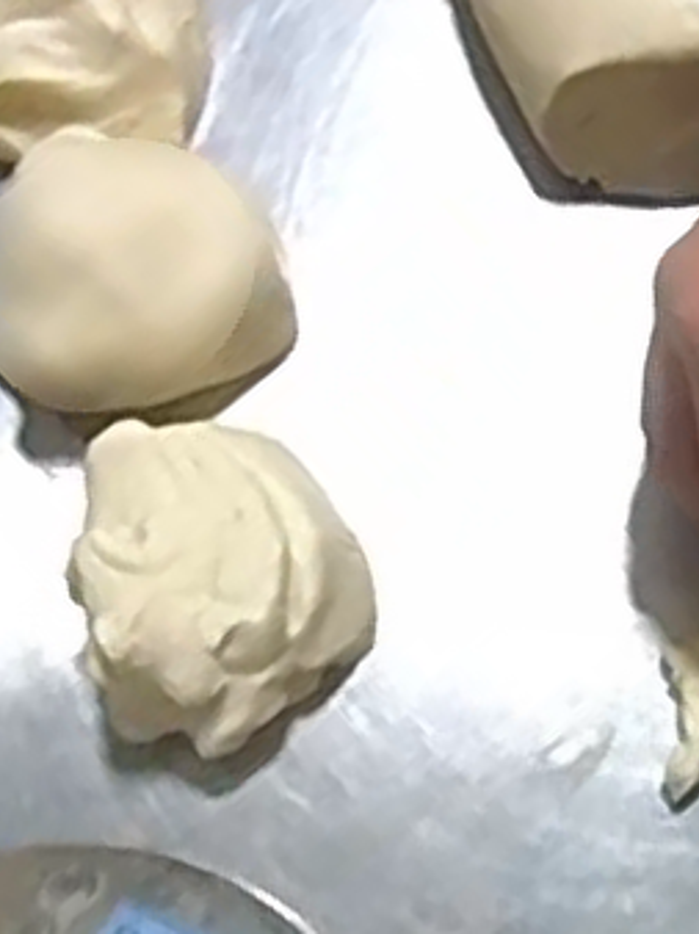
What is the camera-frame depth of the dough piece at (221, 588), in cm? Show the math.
Edges: (213, 421), (213, 758)
True span parallel to the image plane ≈ 9.7 cm
Span in the image = 758 - 421 = 337 px
Focal length ≈ 1710 px
Depth = focal length × true span / span in the image = 1710 × 9.7 / 337 = 49.2 cm
